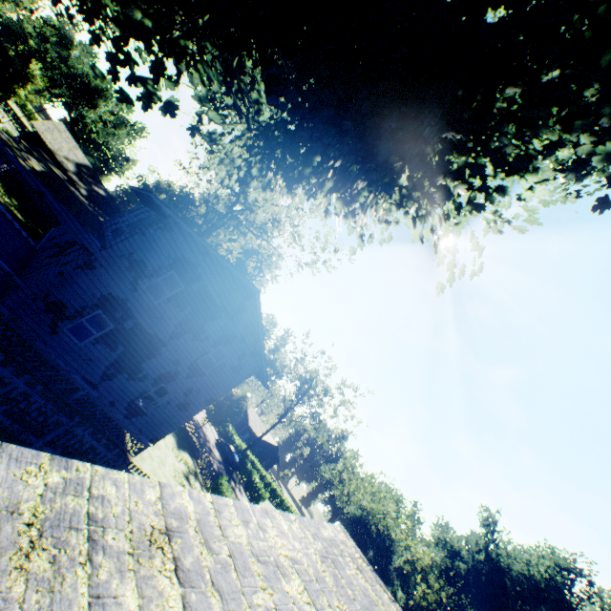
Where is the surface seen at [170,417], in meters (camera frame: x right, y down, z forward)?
(-7.54, 6.26, 17.05)

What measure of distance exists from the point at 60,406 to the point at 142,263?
6364 millimetres

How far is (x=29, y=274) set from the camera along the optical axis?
14.2 m

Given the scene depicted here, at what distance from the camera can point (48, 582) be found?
186 cm

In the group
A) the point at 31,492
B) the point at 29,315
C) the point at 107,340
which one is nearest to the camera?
the point at 31,492

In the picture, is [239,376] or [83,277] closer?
[83,277]

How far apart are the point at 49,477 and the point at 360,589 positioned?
4.35m

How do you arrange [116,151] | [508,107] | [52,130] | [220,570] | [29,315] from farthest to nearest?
[116,151]
[52,130]
[29,315]
[508,107]
[220,570]

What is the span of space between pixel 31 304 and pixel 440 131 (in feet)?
49.8

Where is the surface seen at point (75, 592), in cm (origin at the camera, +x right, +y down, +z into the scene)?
(-144, 180, 192)

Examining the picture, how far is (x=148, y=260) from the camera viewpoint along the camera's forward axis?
544 inches

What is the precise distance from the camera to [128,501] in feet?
9.13

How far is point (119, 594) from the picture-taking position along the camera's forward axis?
2086mm

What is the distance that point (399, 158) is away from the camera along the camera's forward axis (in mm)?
3703

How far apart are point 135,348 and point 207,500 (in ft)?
43.5

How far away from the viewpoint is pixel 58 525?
2180 mm

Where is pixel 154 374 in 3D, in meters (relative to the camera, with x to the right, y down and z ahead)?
(-7.79, 3.56, 15.73)

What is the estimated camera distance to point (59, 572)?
76.6 inches

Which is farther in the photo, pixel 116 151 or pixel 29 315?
pixel 116 151

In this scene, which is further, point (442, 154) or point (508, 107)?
point (508, 107)

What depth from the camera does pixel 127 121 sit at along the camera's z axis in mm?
77312

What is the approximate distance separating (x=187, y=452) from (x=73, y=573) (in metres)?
28.8

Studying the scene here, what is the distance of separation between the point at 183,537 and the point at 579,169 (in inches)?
258
